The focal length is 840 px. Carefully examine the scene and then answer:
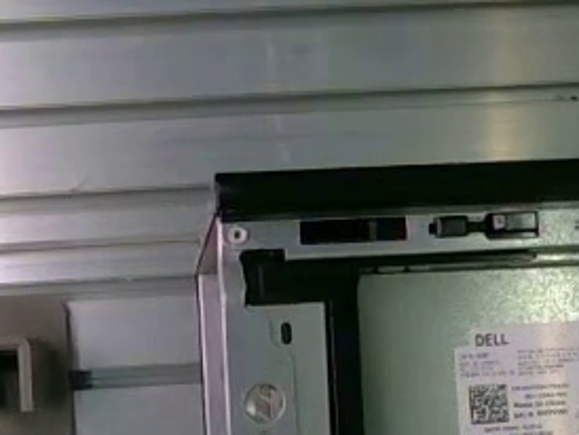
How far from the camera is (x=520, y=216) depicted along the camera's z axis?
0.716ft

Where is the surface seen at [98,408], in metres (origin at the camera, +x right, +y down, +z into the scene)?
(-0.084, 0.084, 0.356)

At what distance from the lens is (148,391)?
0.360 meters

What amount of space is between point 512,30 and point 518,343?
22.6cm

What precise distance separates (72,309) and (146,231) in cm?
4.8

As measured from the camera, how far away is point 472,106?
0.403m

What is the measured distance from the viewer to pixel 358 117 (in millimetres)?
395

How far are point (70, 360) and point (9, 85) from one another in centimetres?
12.7

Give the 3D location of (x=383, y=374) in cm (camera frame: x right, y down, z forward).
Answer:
(2.4, 4.1, 21.6)

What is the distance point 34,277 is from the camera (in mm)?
362

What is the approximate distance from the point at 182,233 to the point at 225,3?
108 mm

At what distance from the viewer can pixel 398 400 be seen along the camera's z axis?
0.216 meters

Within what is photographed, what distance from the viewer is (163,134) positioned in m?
0.381

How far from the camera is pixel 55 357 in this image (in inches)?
13.90

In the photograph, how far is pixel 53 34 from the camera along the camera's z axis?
38.2 centimetres

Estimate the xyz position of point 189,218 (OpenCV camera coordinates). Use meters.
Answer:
(-0.046, 0.001, 0.376)

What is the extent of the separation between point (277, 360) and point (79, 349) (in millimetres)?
183
